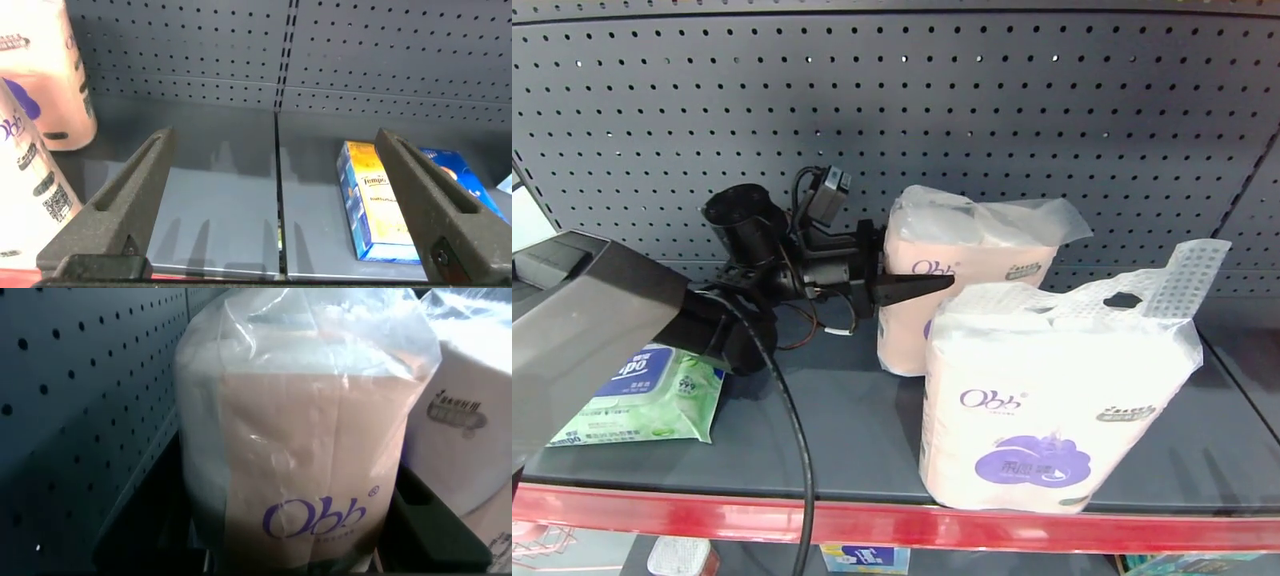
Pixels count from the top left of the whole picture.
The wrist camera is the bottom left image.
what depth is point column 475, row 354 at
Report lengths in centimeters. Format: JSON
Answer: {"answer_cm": 12.7}
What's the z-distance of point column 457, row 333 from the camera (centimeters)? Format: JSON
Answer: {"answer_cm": 14.6}
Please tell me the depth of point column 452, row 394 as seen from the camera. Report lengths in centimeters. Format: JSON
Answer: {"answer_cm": 13.6}
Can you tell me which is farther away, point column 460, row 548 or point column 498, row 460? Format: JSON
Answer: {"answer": "point column 498, row 460"}
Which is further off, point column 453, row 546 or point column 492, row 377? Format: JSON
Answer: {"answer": "point column 492, row 377"}
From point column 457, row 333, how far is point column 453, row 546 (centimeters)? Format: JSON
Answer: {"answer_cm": 12.7}
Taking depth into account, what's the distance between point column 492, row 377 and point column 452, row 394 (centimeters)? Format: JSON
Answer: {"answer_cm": 1.9}
